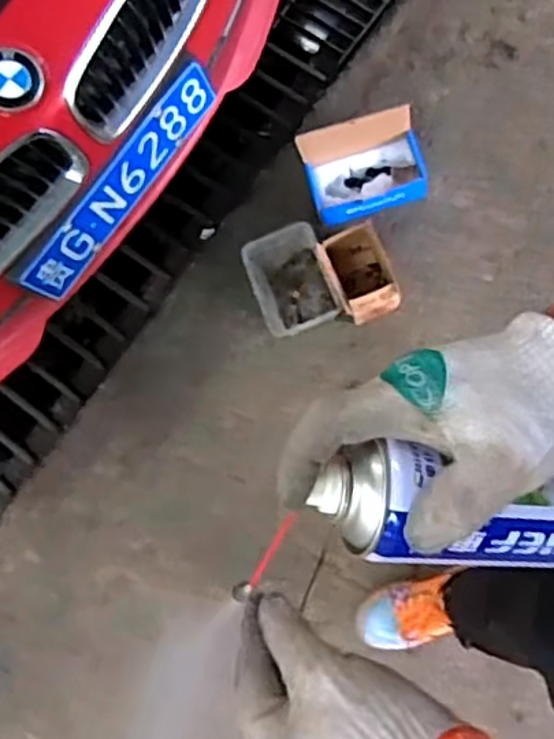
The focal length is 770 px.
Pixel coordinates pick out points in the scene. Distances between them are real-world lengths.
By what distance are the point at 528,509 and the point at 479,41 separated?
4.569 ft

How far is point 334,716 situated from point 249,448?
1.119 m

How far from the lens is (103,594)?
1560mm

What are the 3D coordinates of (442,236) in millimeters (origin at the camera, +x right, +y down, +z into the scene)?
(335, -269, 1511)

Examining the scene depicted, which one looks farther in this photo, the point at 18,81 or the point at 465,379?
the point at 18,81

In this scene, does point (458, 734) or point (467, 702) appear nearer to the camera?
point (458, 734)

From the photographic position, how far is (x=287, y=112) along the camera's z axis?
5.353ft

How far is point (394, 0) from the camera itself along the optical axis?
158.8 centimetres

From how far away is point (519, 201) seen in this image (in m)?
1.485

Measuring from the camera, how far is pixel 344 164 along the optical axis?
4.916 ft

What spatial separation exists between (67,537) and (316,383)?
545 mm

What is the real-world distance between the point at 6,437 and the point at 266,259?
636 mm

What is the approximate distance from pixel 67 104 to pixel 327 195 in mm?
620

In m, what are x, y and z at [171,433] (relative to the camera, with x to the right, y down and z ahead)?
(-0.201, 0.114, 1.578)

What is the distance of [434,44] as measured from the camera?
1.539m

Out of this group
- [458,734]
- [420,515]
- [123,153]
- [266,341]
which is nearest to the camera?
[420,515]

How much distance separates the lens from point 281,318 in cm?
152.3

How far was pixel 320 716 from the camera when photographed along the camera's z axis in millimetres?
437

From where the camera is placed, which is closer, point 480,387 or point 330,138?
point 480,387

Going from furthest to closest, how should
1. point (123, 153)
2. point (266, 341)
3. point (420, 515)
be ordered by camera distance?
point (266, 341), point (123, 153), point (420, 515)

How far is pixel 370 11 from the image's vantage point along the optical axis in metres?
1.605

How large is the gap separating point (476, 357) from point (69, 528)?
131.2 centimetres

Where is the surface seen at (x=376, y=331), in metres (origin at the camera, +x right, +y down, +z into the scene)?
(0.201, -0.079, 1.538)
